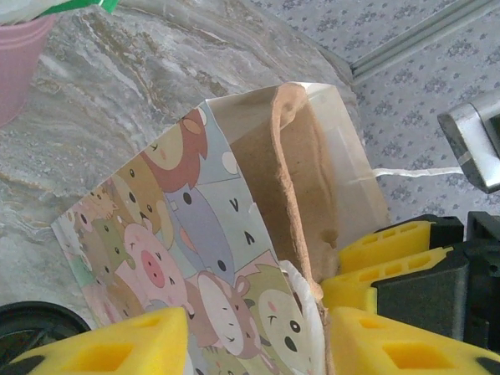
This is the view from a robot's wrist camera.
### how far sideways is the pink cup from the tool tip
6.2 inches to the left

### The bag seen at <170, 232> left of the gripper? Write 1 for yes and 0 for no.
1

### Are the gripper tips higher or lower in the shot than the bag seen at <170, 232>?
lower

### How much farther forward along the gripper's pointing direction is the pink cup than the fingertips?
6.3 inches

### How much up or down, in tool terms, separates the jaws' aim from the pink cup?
2.8 inches up

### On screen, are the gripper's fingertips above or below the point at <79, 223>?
below

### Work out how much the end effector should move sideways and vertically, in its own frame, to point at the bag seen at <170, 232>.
2.0 inches to the left, 1.0 inches down

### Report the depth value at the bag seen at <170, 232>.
7.3 inches

